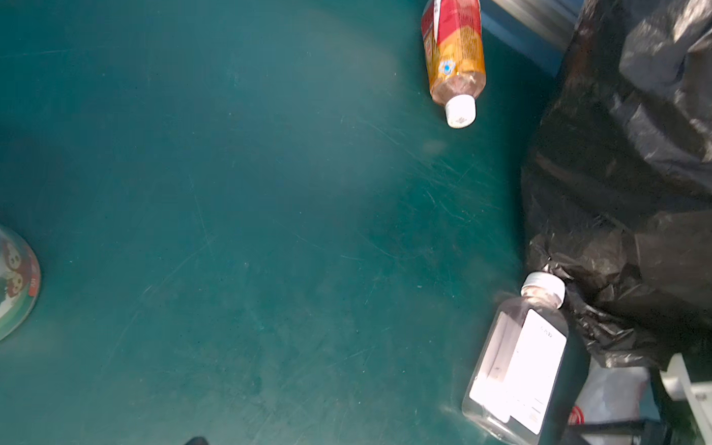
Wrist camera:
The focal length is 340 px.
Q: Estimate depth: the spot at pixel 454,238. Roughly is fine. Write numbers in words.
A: thirty-five centimetres
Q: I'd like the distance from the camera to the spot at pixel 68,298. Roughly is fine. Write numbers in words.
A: twenty-four centimetres
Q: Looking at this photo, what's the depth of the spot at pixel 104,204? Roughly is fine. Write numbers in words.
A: twenty-seven centimetres
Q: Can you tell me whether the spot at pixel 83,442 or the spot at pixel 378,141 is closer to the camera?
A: the spot at pixel 83,442
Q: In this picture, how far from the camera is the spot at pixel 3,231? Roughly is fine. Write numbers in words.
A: twenty-two centimetres
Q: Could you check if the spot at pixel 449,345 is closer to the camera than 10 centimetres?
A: no
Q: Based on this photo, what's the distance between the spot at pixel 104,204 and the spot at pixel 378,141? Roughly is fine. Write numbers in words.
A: twenty-three centimetres
